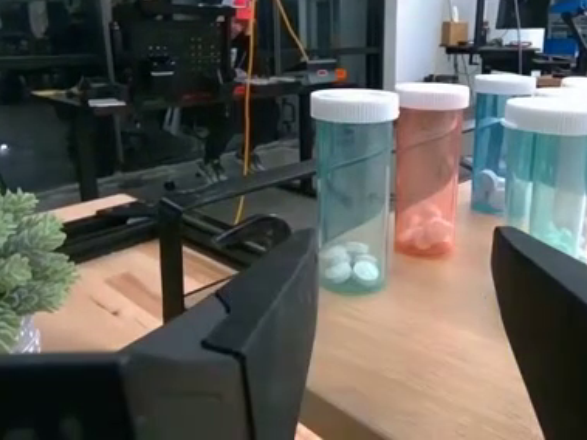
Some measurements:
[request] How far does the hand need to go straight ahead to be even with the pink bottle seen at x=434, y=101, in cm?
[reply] About 7.2 cm
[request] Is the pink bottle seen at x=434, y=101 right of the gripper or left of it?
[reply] Right
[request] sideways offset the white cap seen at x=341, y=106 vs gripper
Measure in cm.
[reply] Left by 1.8 cm
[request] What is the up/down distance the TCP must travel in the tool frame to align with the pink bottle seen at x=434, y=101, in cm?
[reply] Up by 1.5 cm
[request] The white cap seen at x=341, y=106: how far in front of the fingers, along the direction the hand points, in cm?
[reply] About 4.7 cm
